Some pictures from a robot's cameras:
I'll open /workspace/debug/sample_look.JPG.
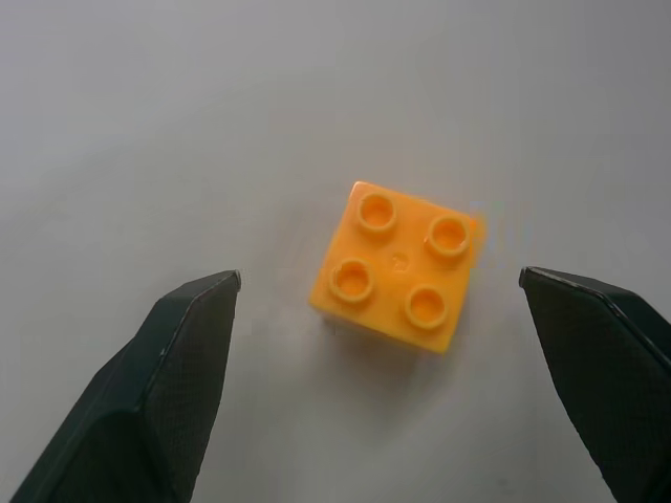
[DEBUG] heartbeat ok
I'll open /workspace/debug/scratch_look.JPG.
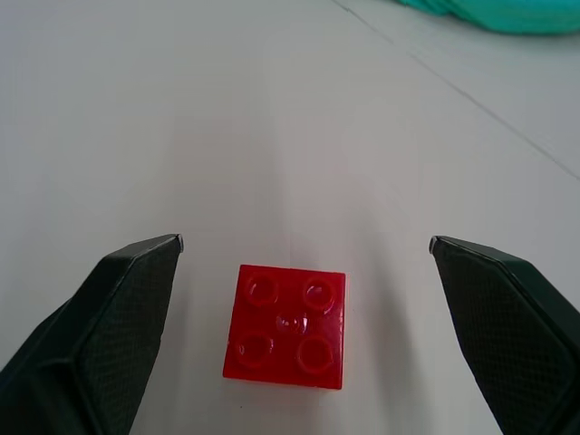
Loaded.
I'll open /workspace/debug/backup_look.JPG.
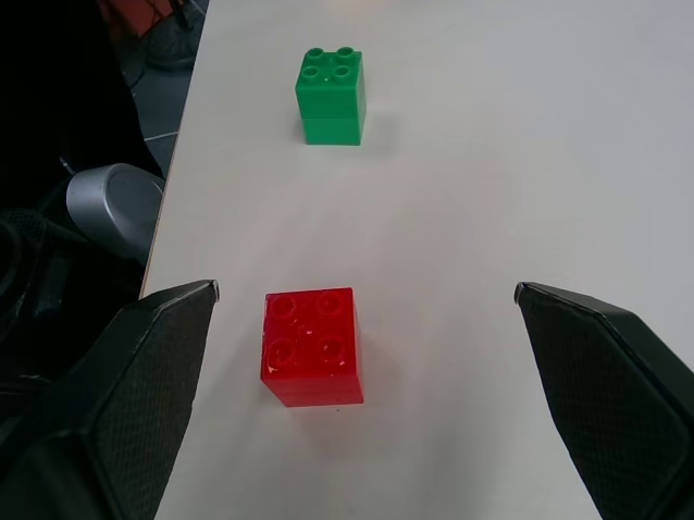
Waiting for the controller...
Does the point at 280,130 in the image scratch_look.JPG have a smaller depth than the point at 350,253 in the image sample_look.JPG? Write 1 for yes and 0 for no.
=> 0
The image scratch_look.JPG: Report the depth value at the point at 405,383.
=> about 4.4 in
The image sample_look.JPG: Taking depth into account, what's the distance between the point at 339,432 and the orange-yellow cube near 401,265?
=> about 1.9 in
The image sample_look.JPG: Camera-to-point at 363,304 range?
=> about 3.8 in
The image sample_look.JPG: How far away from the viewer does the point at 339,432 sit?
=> about 4.4 in
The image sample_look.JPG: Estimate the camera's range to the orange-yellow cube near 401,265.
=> about 3.9 in
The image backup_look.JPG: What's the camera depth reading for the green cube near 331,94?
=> about 8.3 in
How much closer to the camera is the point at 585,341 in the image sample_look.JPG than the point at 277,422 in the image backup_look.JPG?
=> 3.2 in
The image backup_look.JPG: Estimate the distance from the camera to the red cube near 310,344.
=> about 5.3 in
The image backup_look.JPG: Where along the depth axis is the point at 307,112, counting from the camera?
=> about 8.7 in
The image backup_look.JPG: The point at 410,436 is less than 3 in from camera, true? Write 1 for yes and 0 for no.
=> 0
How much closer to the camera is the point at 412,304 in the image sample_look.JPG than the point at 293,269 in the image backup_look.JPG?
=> 4.0 in
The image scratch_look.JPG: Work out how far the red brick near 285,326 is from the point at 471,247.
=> about 2.0 in
